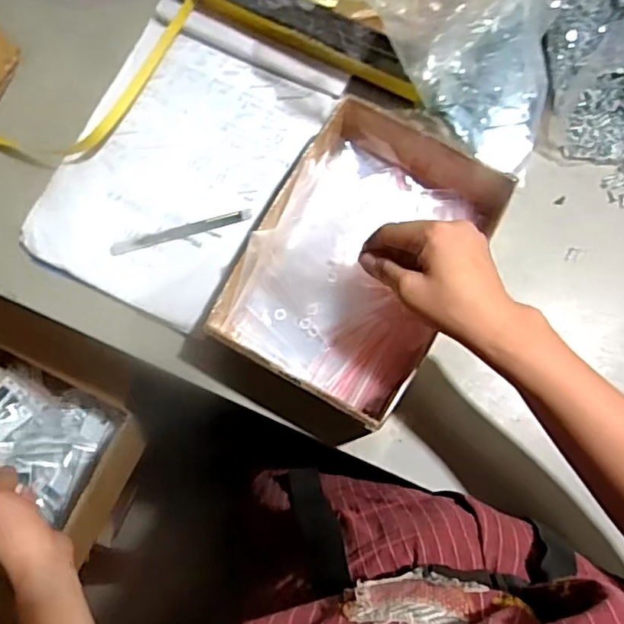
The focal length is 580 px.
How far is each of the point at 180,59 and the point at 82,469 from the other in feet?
1.668

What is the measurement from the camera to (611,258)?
568 mm

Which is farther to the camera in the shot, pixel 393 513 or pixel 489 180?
pixel 489 180

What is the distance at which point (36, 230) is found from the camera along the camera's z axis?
0.583m

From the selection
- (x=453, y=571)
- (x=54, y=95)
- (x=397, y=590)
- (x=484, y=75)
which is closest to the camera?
(x=397, y=590)

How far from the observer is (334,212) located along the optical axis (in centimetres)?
56.8

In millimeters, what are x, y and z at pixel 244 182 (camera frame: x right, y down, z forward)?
(-68, -124, 591)

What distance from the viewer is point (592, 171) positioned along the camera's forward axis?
0.590 m

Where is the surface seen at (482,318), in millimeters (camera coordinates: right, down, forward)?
(120, 8, 414)

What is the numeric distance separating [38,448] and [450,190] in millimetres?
574

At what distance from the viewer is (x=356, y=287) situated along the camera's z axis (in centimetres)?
54.2

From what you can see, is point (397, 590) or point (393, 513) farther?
point (393, 513)

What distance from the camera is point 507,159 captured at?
581 millimetres

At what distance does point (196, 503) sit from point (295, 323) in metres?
0.784

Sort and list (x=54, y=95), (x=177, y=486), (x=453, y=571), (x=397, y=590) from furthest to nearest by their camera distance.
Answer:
(x=177, y=486), (x=54, y=95), (x=453, y=571), (x=397, y=590)

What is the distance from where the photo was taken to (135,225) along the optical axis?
587 millimetres

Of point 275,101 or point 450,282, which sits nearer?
point 450,282

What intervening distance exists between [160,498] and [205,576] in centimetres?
18.5

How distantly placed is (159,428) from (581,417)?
961mm

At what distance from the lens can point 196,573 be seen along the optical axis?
3.794 feet

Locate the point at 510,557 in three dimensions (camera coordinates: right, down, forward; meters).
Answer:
(0.136, 0.170, 0.387)

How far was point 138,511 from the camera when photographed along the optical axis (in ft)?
3.855

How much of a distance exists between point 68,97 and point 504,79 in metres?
0.454
